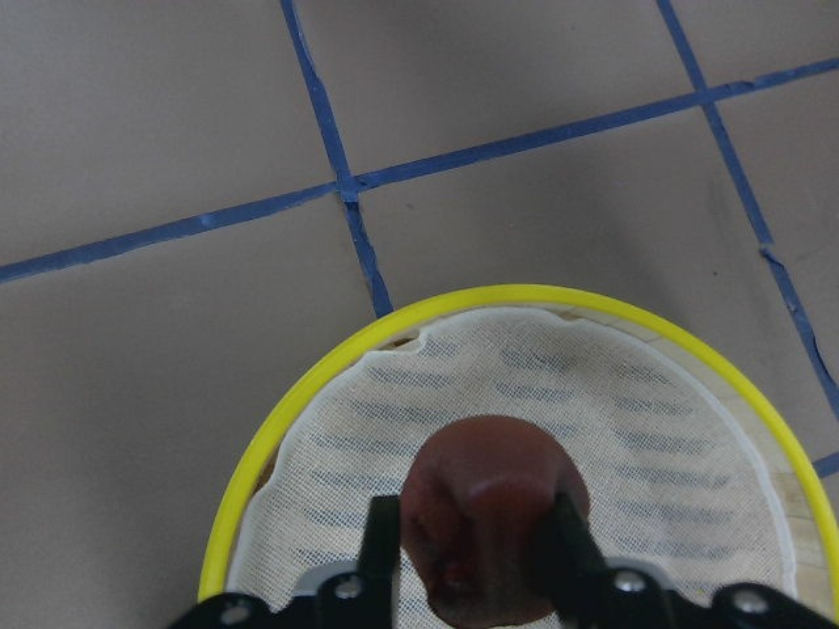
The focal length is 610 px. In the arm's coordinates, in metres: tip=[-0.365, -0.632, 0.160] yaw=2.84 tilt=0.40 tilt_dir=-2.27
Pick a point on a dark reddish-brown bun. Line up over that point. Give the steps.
Dark reddish-brown bun: at (493, 524)
Where the gripper would land: (470, 534)
Error right in the picture ≈ 0.002 m
Error up in the picture ≈ 0.004 m
Picture right, in the arm's axes = (cos(yaw), sin(yaw)) = (cos(2.84), sin(2.84)) = (-0.955, 0.297)
Picture up, in the arm's axes = (-sin(yaw), cos(yaw)) = (-0.297, -0.955)
Move = error right · picture right + error up · picture up = 0.002 · (-0.955, 0.297) + 0.004 · (-0.297, -0.955) = (-0.003, -0.003) m
Goal = tip + move = (-0.365, -0.632) + (-0.003, -0.003) = (-0.368, -0.635) m
Distance to move = √((-0.003)² + (-0.003)²) = 0.004 m
Lined up already (within 0.02 m)? 0.004 < 0.02, so yes
